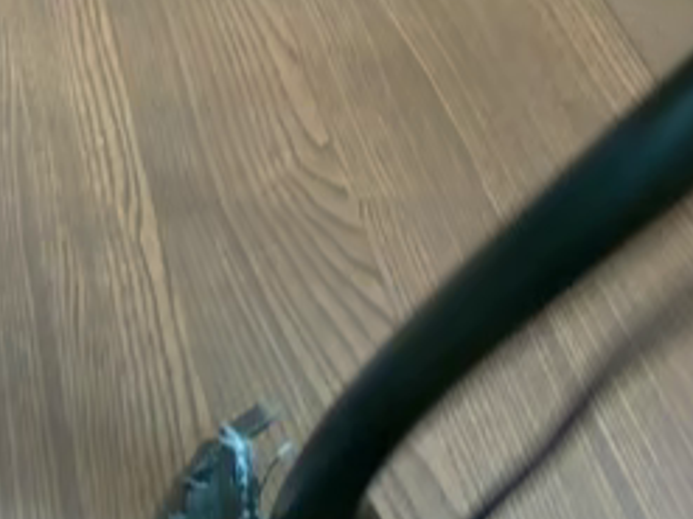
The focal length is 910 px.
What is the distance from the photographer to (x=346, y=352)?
533 mm

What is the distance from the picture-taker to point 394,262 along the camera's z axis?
567mm

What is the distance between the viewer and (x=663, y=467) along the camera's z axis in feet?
1.73

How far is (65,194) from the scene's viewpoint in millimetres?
555

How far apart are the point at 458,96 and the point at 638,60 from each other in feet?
0.49

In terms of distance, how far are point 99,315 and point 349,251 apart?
15.4cm

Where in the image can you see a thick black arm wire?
(671, 138)

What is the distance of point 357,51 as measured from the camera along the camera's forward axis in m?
0.65

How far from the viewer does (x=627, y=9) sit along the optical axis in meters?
0.69

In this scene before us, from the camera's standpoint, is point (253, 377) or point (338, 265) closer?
point (253, 377)

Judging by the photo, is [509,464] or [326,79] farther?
[326,79]

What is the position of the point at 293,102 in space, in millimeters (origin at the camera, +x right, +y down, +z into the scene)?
(-37, -108, 617)

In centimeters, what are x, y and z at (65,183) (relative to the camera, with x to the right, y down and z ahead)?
(-17.6, -4.7, 56.0)

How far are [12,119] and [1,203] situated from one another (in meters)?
0.07

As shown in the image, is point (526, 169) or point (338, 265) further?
point (526, 169)

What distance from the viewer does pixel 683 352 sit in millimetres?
566

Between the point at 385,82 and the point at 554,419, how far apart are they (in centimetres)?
25.5

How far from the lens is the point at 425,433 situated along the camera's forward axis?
517 millimetres
